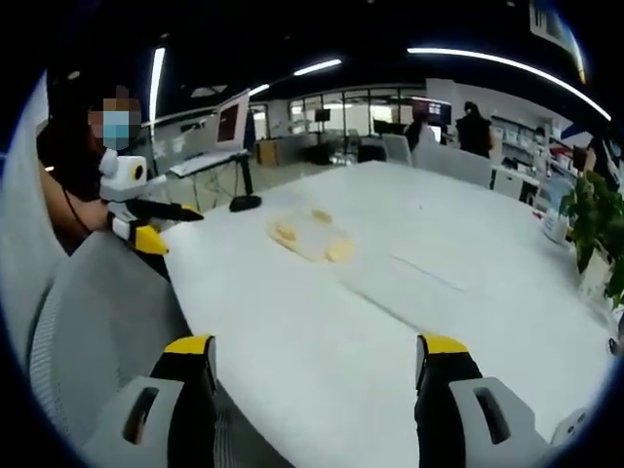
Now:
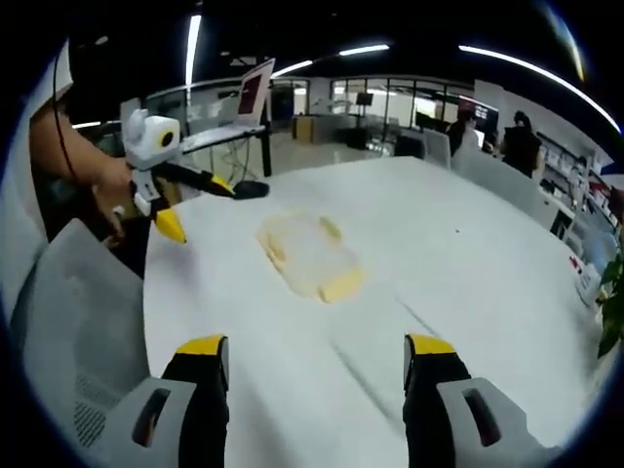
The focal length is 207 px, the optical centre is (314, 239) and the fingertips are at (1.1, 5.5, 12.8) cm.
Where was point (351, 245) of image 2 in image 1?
[341, 226]
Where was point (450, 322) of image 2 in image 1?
[436, 263]
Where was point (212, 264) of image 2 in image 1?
[233, 255]
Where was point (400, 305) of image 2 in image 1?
[391, 258]
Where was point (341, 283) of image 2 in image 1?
[341, 248]
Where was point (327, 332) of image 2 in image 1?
[340, 278]
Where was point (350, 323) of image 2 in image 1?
[356, 271]
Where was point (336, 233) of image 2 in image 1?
[328, 219]
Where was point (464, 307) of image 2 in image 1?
[444, 253]
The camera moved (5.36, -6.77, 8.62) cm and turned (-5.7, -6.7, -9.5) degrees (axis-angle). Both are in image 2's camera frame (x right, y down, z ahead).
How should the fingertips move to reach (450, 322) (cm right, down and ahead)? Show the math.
Same point in image 1: (436, 263)
Lens distortion: too large to triangulate
Depth ~ 21.2 cm
Right of the camera ~ 17.7 cm
Down from the camera ~ 10.8 cm
From the fingertips = (right, down, depth) - fingertips = (17.7, 10.8, 21.2) - (1.1, 5.5, 12.8) = (16.6, 5.3, 8.4) cm
Is that point where the fingertips would close? no
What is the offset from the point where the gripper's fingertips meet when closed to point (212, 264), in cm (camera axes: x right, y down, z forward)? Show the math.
Same point in image 1: (233, 255)
Lens distortion: too large to triangulate
Depth ~ 29.6 cm
Right of the camera ~ -16.2 cm
Down from the camera ~ 3.9 cm
From the fingertips = (right, down, depth) - fingertips = (-16.2, 3.9, 29.6) - (1.1, 5.5, 12.8) = (-17.3, -1.6, 16.8) cm
Is that point where the fingertips would close? no
